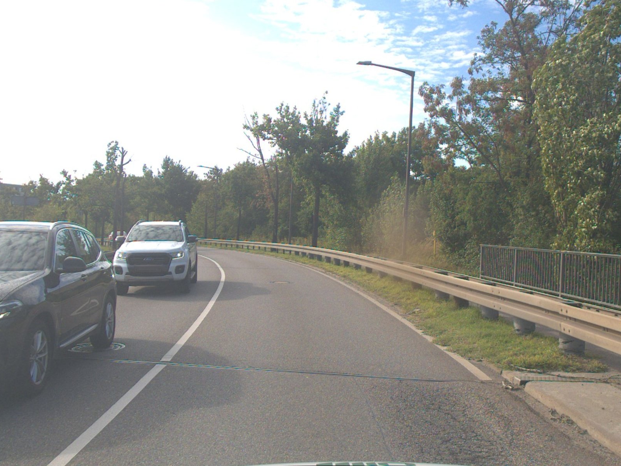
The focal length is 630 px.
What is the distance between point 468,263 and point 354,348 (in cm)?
1354

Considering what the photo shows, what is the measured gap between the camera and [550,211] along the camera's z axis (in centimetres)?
1708

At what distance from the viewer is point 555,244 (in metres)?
14.0

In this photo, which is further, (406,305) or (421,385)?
(406,305)

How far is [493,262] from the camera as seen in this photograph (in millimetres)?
17131

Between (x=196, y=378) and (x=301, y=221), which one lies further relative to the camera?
(x=301, y=221)

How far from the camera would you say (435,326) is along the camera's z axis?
949cm

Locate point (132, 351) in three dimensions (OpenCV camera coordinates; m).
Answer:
(-2.39, 1.51, 8.49)

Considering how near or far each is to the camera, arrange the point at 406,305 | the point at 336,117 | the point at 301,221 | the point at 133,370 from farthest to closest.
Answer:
the point at 301,221 → the point at 336,117 → the point at 406,305 → the point at 133,370

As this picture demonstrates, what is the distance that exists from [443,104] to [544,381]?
46.1 feet

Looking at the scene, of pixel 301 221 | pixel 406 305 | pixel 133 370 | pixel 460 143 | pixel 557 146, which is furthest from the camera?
pixel 301 221

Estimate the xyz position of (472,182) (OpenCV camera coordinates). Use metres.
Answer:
(5.86, -1.73, 22.47)

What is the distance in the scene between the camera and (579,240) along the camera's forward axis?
43.8 feet

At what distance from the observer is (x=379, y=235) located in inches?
1634

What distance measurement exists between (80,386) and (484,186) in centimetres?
1778

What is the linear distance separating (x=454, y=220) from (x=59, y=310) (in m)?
19.3

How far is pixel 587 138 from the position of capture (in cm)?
1216

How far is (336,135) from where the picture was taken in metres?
35.6

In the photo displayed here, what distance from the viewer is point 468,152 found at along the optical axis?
22428 millimetres

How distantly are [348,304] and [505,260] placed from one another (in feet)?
17.3

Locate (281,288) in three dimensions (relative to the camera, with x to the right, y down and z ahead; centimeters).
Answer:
(-80, 144, 1707)

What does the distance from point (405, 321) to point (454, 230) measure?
1373 centimetres

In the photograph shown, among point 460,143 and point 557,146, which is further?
point 460,143
